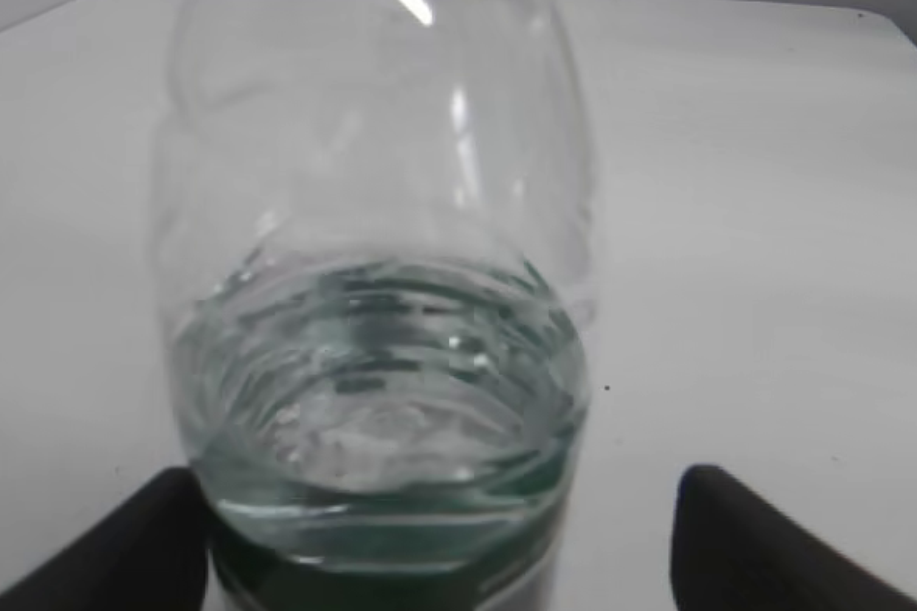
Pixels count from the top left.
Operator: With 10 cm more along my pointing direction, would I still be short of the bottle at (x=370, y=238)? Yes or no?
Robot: yes
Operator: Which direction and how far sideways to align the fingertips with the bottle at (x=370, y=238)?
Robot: left 2.6 cm
